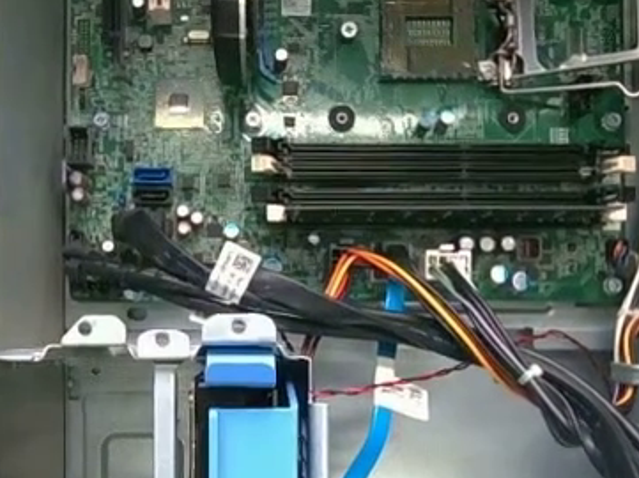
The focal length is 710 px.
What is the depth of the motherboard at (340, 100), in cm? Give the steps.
True size ≈ 24.3 cm
Edge pixels: (68, 98), (626, 104)
Apparent size = √((626 − 68)² + (104 − 98)²) = 558 px
Distance from the camera = focal length × true size / apparent size = 710 × 24.3 / 558 = 30.9 cm
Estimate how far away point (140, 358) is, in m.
0.17
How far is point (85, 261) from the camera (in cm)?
27.1
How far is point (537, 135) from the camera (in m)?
0.31
